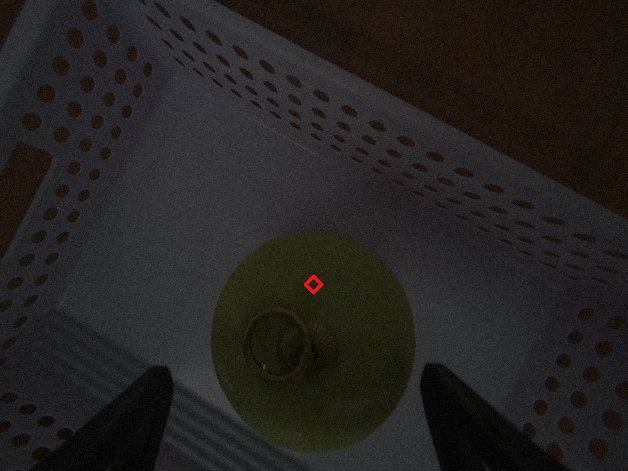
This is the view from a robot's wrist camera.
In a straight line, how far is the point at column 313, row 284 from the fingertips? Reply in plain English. 0.033 m.
